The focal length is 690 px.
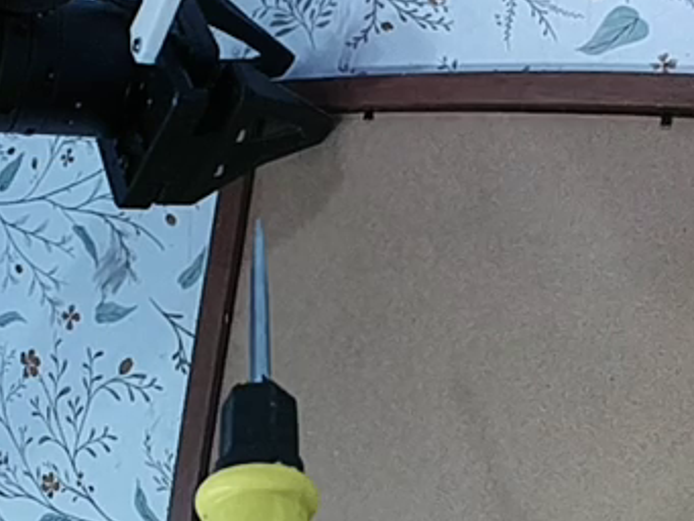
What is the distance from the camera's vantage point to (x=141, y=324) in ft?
1.20

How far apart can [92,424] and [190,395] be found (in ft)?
0.27

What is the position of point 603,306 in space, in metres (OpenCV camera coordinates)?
(0.102, 0.018, 0.264)

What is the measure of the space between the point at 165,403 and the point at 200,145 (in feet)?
0.51

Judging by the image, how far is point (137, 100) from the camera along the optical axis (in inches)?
9.91

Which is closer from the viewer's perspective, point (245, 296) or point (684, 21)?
point (684, 21)

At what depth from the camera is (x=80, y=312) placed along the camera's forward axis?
0.39 m

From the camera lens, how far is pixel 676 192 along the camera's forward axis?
0.26 metres

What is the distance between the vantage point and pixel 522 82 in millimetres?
287

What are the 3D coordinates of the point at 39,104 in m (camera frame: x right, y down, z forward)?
(-0.111, -0.057, 0.231)

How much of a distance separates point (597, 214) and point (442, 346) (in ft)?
0.28

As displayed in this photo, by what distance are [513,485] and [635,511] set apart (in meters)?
0.05

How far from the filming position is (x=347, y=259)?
0.31 meters

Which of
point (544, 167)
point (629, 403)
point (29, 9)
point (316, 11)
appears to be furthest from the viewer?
point (316, 11)

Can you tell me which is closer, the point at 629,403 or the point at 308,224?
the point at 629,403

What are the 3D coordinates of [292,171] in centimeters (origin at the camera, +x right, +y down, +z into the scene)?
(-2.6, -4.3, 33.2)

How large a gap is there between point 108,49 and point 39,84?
0.098 ft

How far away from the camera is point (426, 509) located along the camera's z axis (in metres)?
0.28

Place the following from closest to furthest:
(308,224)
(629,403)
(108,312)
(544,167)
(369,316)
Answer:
(629,403)
(544,167)
(369,316)
(308,224)
(108,312)

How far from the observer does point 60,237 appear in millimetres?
403

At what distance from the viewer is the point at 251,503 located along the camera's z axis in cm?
9.7

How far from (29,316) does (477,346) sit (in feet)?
0.93

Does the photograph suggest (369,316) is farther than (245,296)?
No
